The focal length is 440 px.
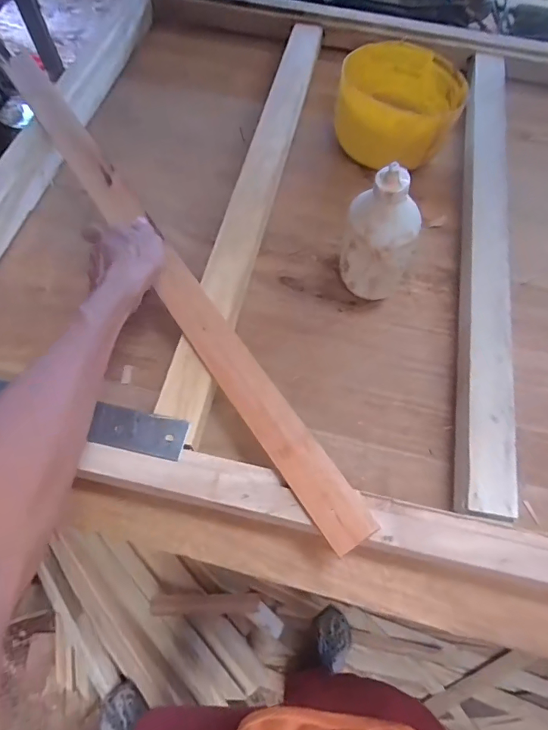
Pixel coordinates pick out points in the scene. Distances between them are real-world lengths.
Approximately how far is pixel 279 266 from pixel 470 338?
0.239m

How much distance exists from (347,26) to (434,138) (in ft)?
1.160

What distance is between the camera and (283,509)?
37.5cm

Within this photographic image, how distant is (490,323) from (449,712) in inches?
50.48

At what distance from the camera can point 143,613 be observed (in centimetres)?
113.2

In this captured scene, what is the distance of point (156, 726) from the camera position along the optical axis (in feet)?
1.952

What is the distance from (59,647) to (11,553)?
1.237m

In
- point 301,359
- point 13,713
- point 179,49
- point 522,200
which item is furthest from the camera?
point 13,713

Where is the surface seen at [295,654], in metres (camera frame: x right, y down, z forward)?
(0.062, 0.824, 1.253)

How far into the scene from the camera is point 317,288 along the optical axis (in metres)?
0.538

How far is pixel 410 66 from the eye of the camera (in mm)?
647

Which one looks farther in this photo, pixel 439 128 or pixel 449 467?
pixel 439 128

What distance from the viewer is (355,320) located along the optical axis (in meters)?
0.519

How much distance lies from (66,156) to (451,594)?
2.149ft

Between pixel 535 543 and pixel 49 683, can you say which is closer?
pixel 535 543

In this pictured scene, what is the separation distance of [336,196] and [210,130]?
228mm

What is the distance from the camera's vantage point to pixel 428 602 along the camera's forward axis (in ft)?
1.286

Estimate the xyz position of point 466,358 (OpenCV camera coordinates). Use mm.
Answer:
(202, -7, 463)

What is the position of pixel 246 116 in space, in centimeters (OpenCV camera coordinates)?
(-4.2, -38.4, 68.0)

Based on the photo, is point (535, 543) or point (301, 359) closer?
point (535, 543)

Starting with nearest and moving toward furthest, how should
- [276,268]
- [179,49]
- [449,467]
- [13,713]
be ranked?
[449,467]
[276,268]
[179,49]
[13,713]

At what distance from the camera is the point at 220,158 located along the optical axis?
2.108 feet

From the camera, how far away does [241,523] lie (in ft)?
1.348
